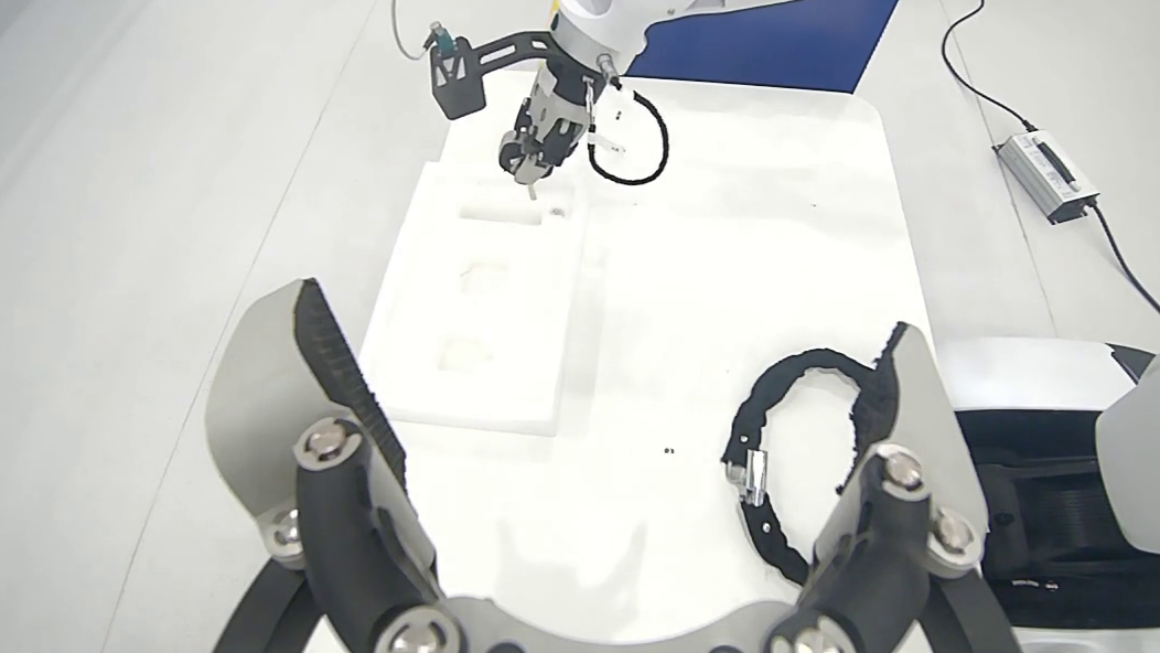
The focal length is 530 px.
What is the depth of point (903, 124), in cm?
161.5
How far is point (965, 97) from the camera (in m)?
1.68
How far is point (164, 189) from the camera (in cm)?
139.8
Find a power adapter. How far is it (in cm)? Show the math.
Position in the image: (1043, 170)
Edge pixels: (1016, 135), (1080, 215)
Span in the image = √((1080 − 1016)² + (215 − 135)²) = 102 px
Real span ≈ 28.7 cm
Distance = focal length × real span ÷ span in the image = 530 × 28.7 ÷ 102 = 149.1 cm
